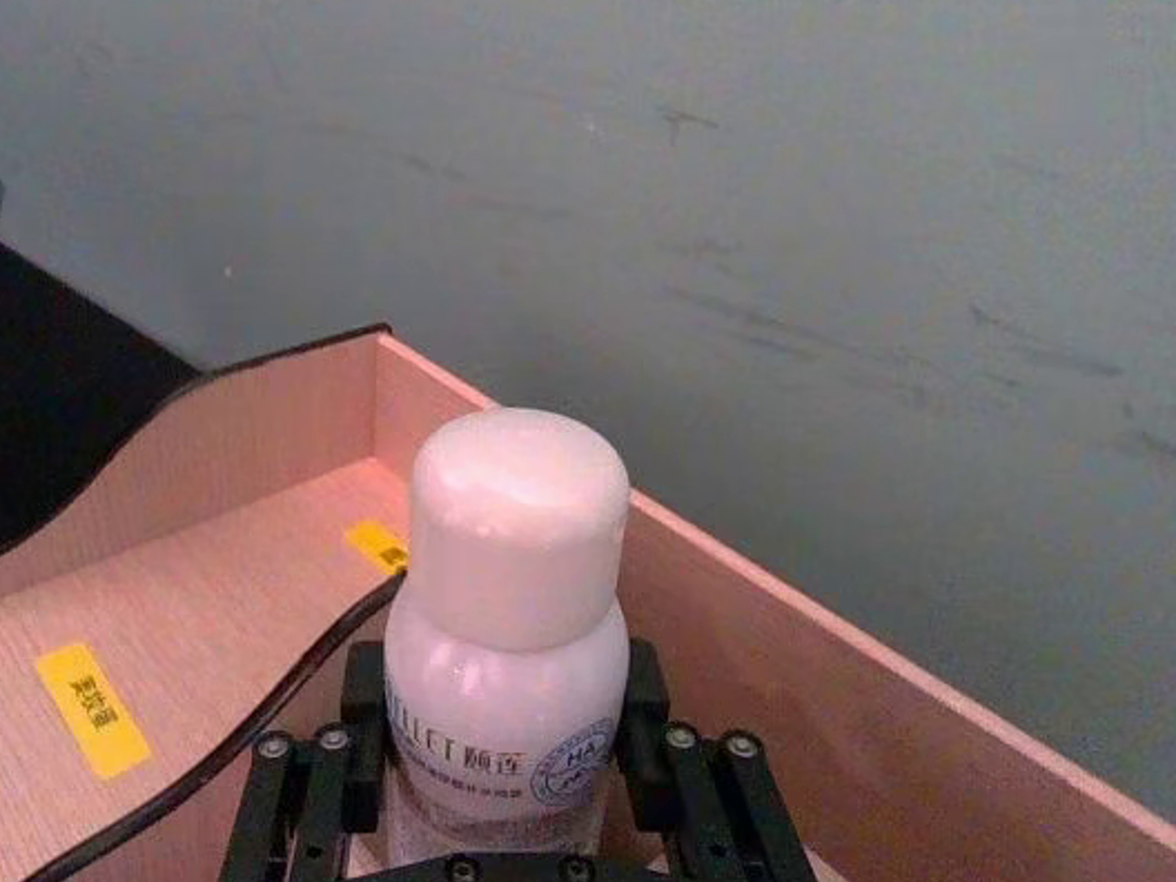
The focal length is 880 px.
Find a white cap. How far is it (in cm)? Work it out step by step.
Location: (517, 491)
Edges: (514, 649), (523, 411)
Size in the image = √((523 − 514)² + (649 − 411)²) = 238 px
Physical size ≈ 3.6 cm
Distance = focal length × physical size ÷ size in the image = 880 × 3.6 ÷ 238 = 13.3 cm
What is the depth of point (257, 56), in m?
0.432
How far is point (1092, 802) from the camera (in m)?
0.172
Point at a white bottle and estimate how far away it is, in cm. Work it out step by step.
Location: (506, 640)
Edges: (386, 637), (626, 637)
Size in the image = 626 − 386 = 240 px
Physical size ≈ 3.9 cm
Distance = focal length × physical size ÷ size in the image = 880 × 3.9 ÷ 240 = 14.3 cm
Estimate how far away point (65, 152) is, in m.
0.606
